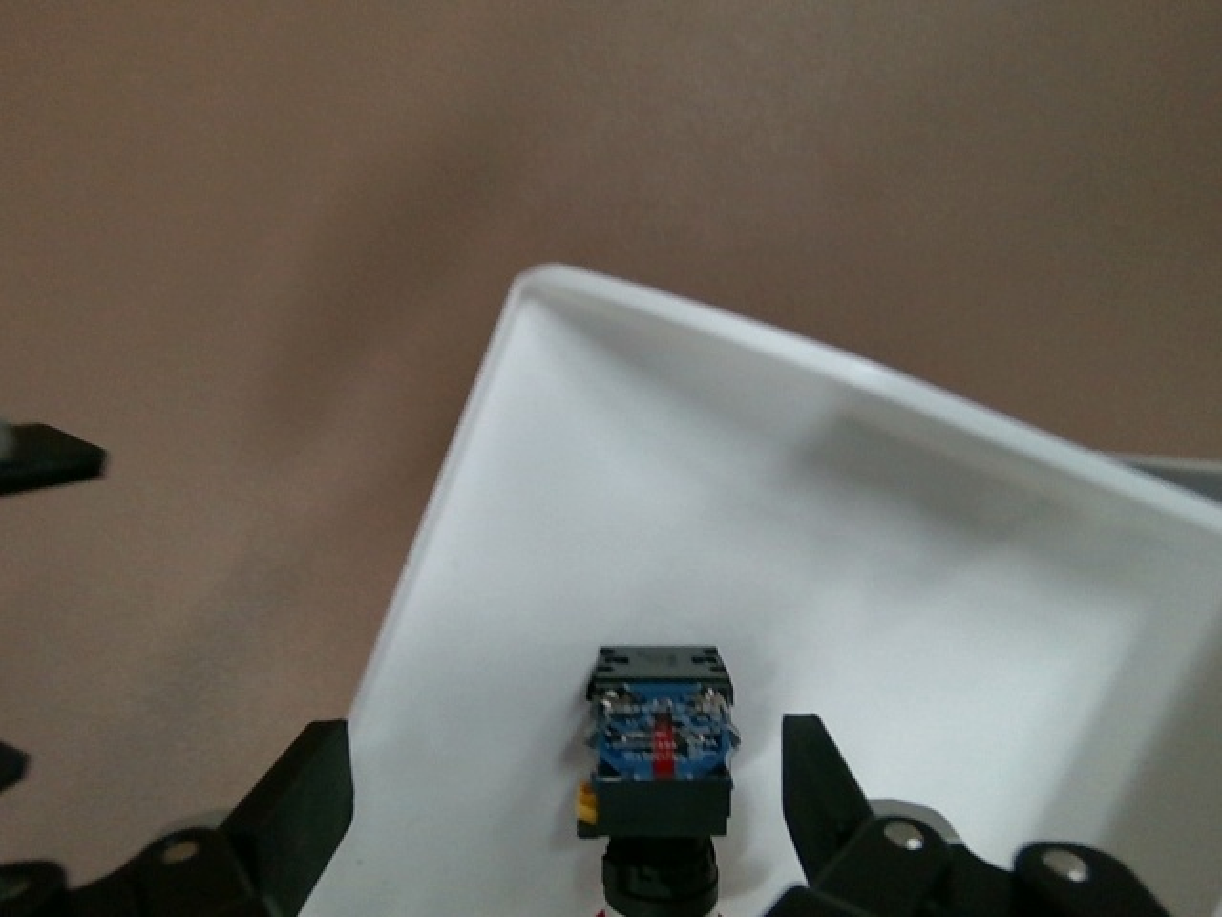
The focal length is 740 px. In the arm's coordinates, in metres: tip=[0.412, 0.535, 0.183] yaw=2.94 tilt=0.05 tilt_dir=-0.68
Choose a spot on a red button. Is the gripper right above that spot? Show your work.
Red button: at (659, 753)
Going straight down, the gripper lands at: (581, 661)
Gap right in the picture ≈ 0.021 m
Gap up in the picture ≈ -0.014 m
Picture right, in the arm's axes = (cos(yaw), sin(yaw)) = (cos(2.94), sin(2.94)) = (-0.980, 0.200)
Picture up, in the arm's axes = (-sin(yaw), cos(yaw)) = (-0.200, -0.980)
Move = gap right × picture right + gap up × picture up = 0.021 × (-0.980, 0.200) + (-0.014) × (-0.200, -0.980) = (-0.018, 0.018) m
New position = tip + move = (0.412, 0.535) + (-0.018, 0.018) = (0.394, 0.553) m
Distance to move = √((-0.018)² + 0.018²) = 0.025 m
Lined up (within 0.02 m)? 0.025 ≥ 0.02, so no
